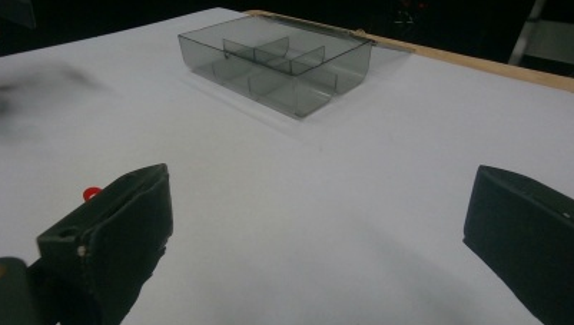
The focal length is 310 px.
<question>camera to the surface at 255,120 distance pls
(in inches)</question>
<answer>11.3 inches</answer>
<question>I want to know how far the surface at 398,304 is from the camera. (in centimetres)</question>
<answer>15.1 centimetres</answer>
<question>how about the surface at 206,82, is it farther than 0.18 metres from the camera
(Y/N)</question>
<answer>Y</answer>
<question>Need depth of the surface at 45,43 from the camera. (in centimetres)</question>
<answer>50.0 centimetres</answer>
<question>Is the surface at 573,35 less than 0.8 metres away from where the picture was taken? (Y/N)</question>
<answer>N</answer>
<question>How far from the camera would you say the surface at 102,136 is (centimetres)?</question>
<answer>27.3 centimetres</answer>
